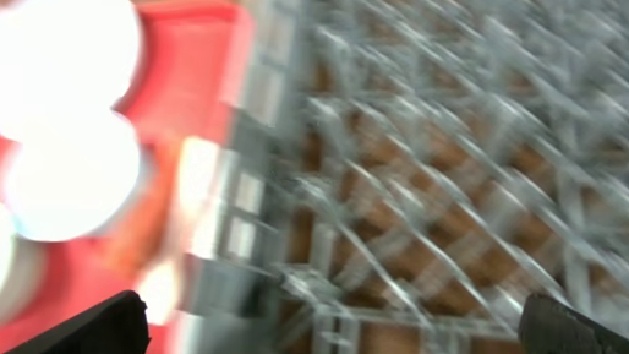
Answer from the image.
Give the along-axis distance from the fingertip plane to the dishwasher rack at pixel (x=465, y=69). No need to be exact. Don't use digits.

two hundred fifty-three millimetres

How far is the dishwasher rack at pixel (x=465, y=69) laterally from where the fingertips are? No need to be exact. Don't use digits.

one hundred five millimetres right

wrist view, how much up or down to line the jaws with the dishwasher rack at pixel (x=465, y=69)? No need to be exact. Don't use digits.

ten millimetres up

